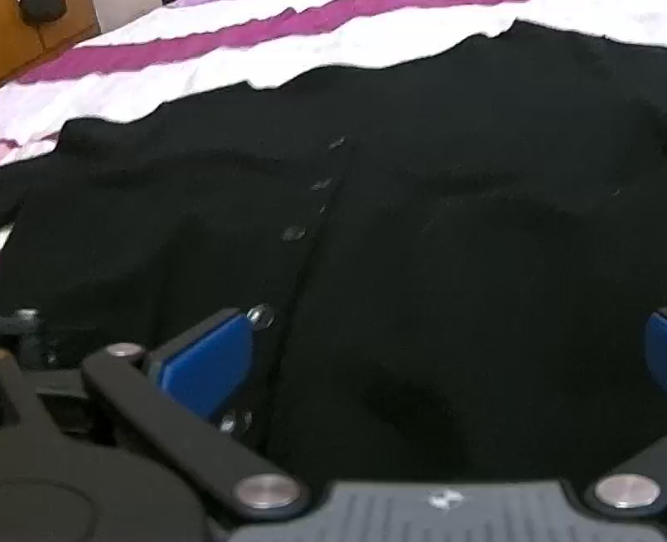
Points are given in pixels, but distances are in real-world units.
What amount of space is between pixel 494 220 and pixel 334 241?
0.076 metres

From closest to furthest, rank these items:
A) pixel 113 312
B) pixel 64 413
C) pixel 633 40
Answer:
1. pixel 64 413
2. pixel 113 312
3. pixel 633 40

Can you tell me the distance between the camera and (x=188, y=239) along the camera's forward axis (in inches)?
12.70

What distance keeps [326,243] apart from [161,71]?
0.509 m

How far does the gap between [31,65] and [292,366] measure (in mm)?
2568

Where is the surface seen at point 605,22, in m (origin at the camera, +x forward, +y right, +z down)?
(0.461, 0.231, -0.211)

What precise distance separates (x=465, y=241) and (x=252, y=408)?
0.114 m

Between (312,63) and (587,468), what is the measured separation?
1.573 ft

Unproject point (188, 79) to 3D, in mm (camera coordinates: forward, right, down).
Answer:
(627, -160, -197)

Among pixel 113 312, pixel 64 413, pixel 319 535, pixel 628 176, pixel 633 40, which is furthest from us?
pixel 633 40

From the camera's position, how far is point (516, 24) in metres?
0.465

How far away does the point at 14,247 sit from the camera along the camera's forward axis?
14.61 inches

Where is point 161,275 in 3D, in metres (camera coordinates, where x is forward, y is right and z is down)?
(0.311, -0.089, 0.004)

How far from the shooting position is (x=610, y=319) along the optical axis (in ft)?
0.696

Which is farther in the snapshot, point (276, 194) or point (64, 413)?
point (276, 194)

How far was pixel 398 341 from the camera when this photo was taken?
0.228 metres

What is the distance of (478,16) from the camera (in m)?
0.546

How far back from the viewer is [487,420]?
19.9cm

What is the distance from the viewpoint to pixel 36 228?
14.99 inches

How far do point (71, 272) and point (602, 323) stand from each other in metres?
0.284

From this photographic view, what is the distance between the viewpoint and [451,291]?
0.243m

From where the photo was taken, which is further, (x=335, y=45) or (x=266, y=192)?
(x=335, y=45)

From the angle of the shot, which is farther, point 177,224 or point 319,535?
point 177,224
